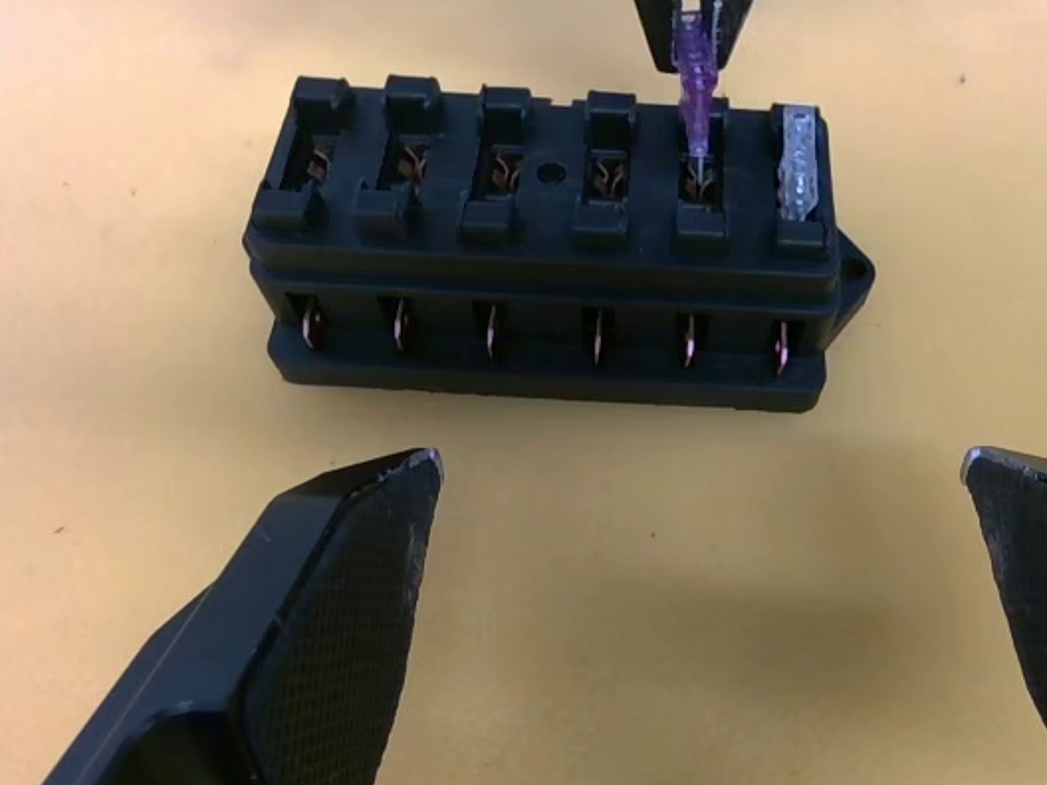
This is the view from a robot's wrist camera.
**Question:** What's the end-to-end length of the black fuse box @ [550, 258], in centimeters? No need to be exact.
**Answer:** about 10 cm

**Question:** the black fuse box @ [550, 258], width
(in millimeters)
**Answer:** about 47 mm

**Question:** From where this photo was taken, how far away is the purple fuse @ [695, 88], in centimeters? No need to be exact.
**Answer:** about 11 cm

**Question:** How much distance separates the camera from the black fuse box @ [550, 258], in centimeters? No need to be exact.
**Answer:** about 11 cm

